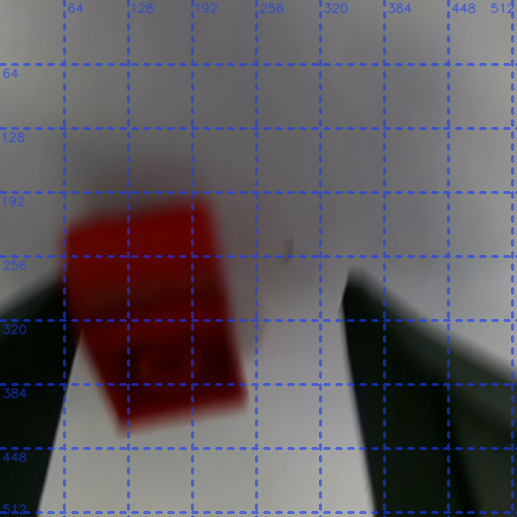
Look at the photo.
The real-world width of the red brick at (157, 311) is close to 31 mm.
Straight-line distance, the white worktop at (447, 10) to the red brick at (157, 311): 79 mm.
